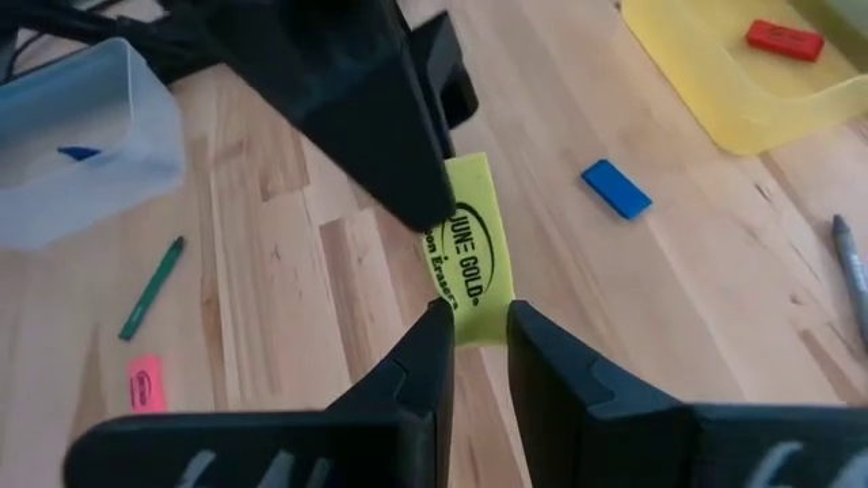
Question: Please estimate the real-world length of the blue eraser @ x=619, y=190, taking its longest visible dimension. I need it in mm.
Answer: 50

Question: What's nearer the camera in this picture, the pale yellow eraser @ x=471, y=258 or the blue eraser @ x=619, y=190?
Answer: pale yellow eraser

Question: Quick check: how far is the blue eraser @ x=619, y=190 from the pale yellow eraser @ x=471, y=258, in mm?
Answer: 223

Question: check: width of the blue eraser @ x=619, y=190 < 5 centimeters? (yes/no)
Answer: Yes

